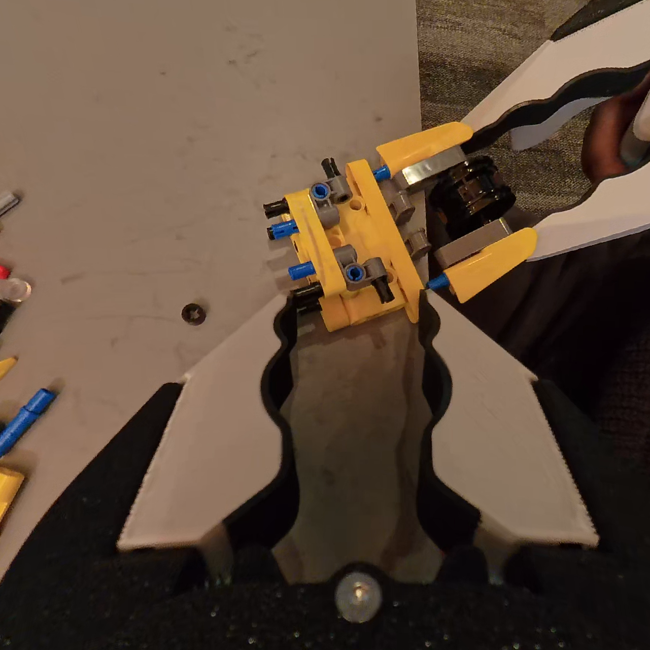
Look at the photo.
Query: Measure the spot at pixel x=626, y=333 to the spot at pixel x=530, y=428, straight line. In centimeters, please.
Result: About 19.1 cm
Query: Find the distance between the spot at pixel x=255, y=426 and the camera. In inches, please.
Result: About 3.2 in
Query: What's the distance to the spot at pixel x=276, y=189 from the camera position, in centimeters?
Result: About 17.0 cm
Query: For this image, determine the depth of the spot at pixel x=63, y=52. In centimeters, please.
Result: About 17.9 cm
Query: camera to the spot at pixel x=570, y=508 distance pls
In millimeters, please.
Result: About 63 mm
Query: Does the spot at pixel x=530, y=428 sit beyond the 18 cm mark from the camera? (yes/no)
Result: No
